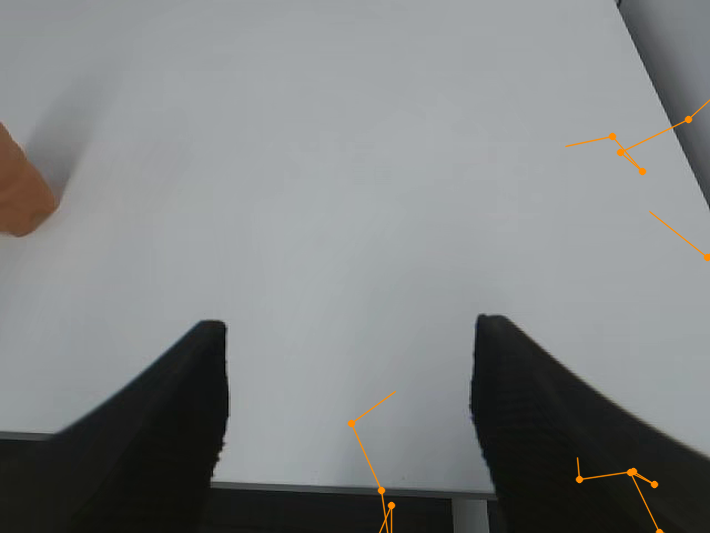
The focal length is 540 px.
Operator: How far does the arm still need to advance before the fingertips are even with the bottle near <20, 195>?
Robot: 31.5 centimeters
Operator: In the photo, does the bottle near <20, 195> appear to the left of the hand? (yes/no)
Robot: yes
